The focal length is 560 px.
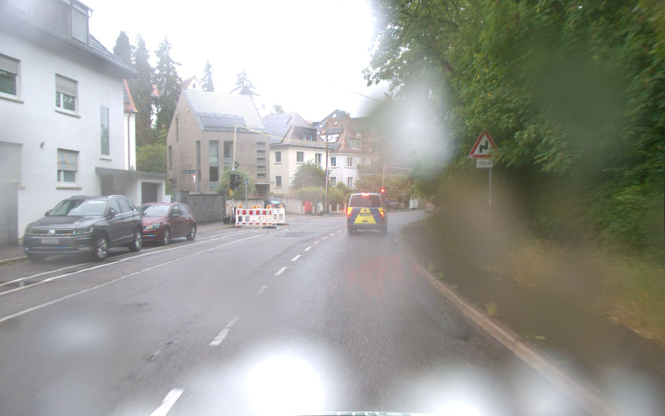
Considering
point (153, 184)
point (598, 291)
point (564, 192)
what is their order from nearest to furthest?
1. point (598, 291)
2. point (564, 192)
3. point (153, 184)

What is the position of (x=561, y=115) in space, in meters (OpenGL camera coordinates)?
(4.09, 1.55, -10.21)

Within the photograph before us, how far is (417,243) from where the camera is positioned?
19715 mm

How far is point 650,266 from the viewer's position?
762 cm

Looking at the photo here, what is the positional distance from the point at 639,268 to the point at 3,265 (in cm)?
1348

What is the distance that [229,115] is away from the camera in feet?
203

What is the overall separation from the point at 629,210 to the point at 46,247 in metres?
12.4

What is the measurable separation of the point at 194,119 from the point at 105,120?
33.2 metres

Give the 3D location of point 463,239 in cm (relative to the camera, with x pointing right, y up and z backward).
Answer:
(373, -98, -1665)

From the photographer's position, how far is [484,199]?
16.9 metres

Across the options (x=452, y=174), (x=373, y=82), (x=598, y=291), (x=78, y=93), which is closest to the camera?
(x=598, y=291)

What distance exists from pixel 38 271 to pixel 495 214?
12.7m

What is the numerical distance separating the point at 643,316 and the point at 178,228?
17.1 metres

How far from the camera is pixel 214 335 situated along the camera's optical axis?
6.59 meters

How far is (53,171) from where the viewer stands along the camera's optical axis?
2236 centimetres

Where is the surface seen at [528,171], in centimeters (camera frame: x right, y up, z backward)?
(558, 94, -1638)

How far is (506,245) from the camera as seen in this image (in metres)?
13.0

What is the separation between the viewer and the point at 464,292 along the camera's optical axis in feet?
29.7

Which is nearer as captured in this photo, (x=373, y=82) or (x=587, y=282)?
(x=587, y=282)

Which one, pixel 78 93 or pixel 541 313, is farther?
pixel 78 93

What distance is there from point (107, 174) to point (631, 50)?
2387 centimetres

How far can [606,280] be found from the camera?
7.39 meters

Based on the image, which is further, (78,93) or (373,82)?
(78,93)
